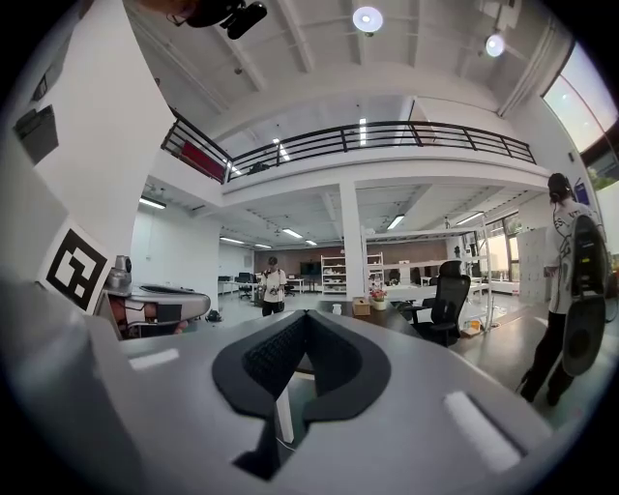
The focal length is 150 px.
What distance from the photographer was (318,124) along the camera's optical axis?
4185 mm

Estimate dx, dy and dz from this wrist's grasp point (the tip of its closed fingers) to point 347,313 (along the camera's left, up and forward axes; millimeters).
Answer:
(-336, -558, 1055)

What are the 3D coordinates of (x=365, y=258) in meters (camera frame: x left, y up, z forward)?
(-0.697, -0.196, 1.751)

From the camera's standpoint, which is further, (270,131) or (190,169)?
(270,131)

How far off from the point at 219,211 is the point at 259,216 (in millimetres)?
1163

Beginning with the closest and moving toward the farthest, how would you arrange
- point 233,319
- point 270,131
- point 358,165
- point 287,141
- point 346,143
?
1. point 358,165
2. point 346,143
3. point 287,141
4. point 233,319
5. point 270,131

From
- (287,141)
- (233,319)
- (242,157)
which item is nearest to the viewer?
(287,141)

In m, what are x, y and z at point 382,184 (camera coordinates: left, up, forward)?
(-1.042, 0.841, 1.871)

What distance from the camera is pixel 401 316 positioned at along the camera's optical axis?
0.941 metres

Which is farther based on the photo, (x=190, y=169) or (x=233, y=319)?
(x=233, y=319)

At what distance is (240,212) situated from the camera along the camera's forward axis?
3178mm

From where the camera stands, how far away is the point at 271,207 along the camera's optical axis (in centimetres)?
321.2

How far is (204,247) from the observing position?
11.140 feet

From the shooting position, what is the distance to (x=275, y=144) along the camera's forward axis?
255.1cm

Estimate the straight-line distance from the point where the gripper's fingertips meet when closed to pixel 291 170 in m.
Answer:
2.258

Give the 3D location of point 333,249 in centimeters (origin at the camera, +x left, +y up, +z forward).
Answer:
(-93.4, -27.3, 568.1)

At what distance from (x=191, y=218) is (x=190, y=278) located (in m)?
1.516

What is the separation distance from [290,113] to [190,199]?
13.326 ft

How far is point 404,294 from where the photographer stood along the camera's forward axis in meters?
1.732

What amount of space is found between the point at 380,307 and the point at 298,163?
6.967ft

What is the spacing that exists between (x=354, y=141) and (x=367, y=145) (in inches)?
8.90

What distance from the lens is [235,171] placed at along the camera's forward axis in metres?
2.805

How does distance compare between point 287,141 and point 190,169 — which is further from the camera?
point 287,141

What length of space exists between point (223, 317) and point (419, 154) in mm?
5315

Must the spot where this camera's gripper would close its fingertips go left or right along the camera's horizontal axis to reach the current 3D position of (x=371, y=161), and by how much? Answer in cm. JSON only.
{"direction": "right", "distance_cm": 88.0}

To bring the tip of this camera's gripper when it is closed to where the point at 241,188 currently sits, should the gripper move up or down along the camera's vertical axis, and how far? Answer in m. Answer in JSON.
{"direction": "up", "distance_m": 1.033}

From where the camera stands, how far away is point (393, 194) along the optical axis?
2.621 m
